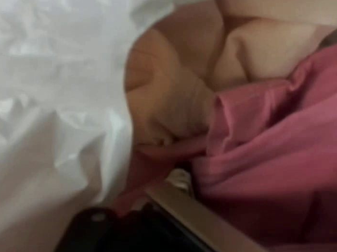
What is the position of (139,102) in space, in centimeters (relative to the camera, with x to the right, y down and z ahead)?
(-1.0, -0.9, 13.5)

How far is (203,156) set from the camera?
0.127 metres

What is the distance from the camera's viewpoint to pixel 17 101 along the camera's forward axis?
4.53 inches

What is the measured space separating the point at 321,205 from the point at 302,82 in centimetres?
4.5

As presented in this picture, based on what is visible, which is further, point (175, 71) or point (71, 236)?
point (175, 71)

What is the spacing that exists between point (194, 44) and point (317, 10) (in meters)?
0.046

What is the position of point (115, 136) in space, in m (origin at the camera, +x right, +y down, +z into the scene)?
(-0.018, 0.003, 0.122)

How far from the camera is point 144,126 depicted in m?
0.137

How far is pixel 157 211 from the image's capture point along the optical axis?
114 mm

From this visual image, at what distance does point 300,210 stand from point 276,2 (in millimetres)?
74

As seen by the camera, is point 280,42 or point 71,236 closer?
point 71,236

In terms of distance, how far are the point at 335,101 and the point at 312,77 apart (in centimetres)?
1.3

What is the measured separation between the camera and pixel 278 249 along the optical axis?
0.112 meters

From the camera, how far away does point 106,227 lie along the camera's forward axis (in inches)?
4.09

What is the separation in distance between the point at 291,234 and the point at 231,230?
0.044m

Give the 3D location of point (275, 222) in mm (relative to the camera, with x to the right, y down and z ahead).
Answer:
(38, 35, 123)

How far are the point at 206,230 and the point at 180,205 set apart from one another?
0.020 metres

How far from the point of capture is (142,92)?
0.440ft

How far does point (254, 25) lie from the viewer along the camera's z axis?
0.416 feet

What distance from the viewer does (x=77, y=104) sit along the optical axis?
0.118 m

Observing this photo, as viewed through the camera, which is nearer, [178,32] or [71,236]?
[71,236]
